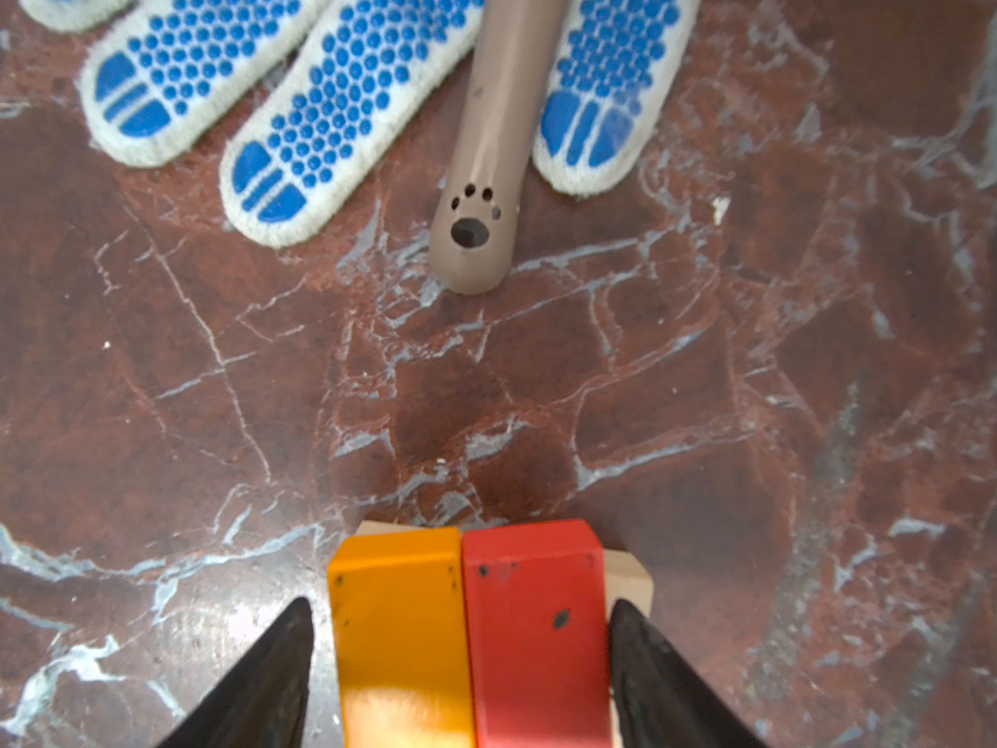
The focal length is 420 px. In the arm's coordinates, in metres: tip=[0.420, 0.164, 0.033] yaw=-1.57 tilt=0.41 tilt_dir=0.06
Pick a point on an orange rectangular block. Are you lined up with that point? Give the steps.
Orange rectangular block: at (397, 603)
Going straight down, the gripper lands at: (451, 618)
Offset right in the picture: about -0.011 m
Offset up in the picture: about 0.007 m
Picture right, in the arm's axes = (cos(yaw), sin(yaw)) = (cos(-1.57), sin(-1.57)) = (0.001, -1.000)
Picture up, in the arm's axes = (-sin(yaw), cos(yaw)) = (1.000, 0.001)
Move = offset right * picture right + offset up * picture up = -0.011 * (0.001, -1.000) + 0.007 * (1.000, 0.001) = (0.007, 0.011) m
Target = tip + move = (0.420, 0.164) + (0.007, 0.011) = (0.427, 0.175) m
Length of the move = sqrt(0.007^2 + 0.011^2) = 0.013 m
Lined up (within 0.02 m)? 0.013 < 0.02, so yes
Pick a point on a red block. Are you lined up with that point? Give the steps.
Red block: at (530, 567)
Going straight down, the gripper lands at: (451, 618)
Offset right in the picture: about 0.016 m
Offset up in the picture: about 0.014 m
Picture right, in the arm's axes = (cos(yaw), sin(yaw)) = (cos(-1.57), sin(-1.57)) = (0.001, -1.000)
Picture up, in the arm's axes = (-sin(yaw), cos(yaw)) = (1.000, 0.001)
Move = offset right * picture right + offset up * picture up = 0.016 * (0.001, -1.000) + 0.014 * (1.000, 0.001) = (0.014, -0.016) m
Target = tip + move = (0.420, 0.164) + (0.014, -0.016) = (0.434, 0.148) m
Length of the move = sqrt(0.014^2 + (-0.016)^2) = 0.021 m
Lined up (within 0.02 m)? 0.021 >= 0.02, so no
